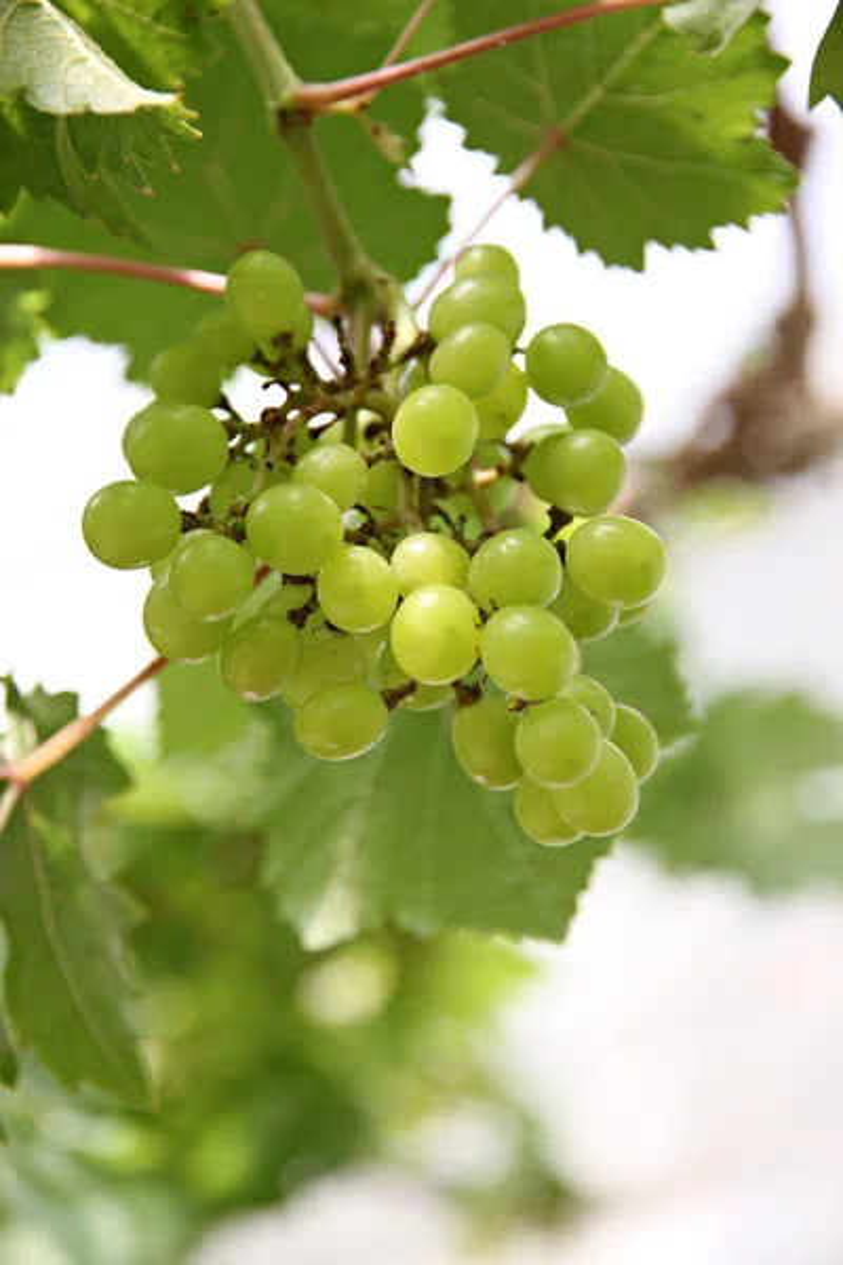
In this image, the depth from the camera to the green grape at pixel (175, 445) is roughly thirty-three centimetres.
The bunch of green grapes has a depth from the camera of thirty-three centimetres.
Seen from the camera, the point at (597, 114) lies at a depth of forty-two centimetres.
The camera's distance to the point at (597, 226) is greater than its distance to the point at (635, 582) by ten centimetres.
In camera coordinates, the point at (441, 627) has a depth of thirty-one centimetres.
